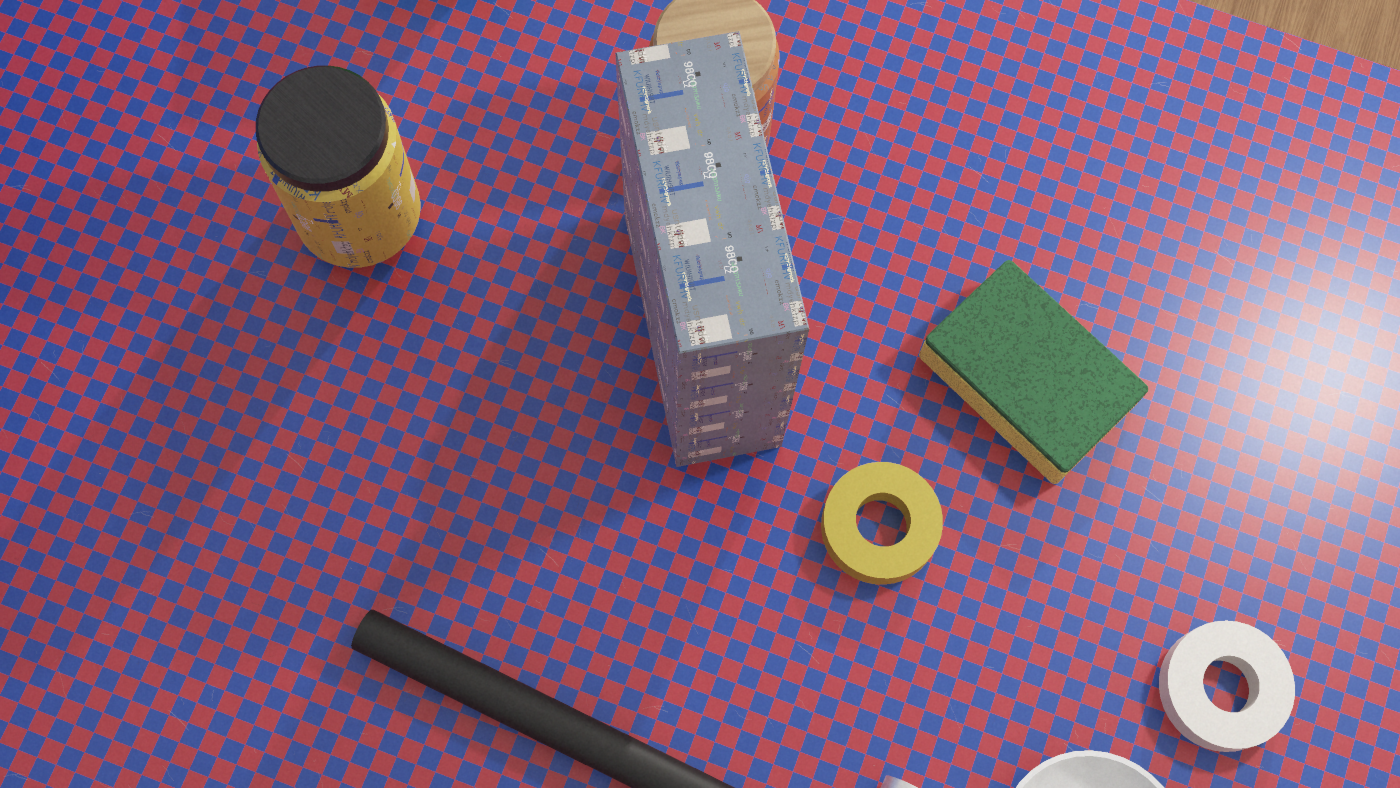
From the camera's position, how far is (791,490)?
1.033m

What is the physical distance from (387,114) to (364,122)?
24 mm

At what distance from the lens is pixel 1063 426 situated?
101.3cm

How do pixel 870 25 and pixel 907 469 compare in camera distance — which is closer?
pixel 907 469

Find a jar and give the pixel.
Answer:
(338, 165)

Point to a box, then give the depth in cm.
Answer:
[709,247], 84.7 cm

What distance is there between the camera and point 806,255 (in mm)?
1077

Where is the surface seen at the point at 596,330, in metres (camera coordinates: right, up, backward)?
(-0.063, 0.038, -1.060)

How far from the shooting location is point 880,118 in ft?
3.625

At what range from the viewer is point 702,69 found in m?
0.875

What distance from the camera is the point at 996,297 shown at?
103.5 cm

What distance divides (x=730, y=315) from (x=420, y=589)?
0.952 ft

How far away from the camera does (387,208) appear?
1.009m

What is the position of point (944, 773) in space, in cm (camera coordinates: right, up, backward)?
(13.8, -21.4, -98.6)

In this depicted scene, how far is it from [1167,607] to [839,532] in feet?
0.645

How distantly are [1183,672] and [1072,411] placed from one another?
16.0 cm

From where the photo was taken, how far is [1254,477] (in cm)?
104.0

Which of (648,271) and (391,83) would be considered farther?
(391,83)

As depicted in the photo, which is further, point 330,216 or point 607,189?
point 607,189
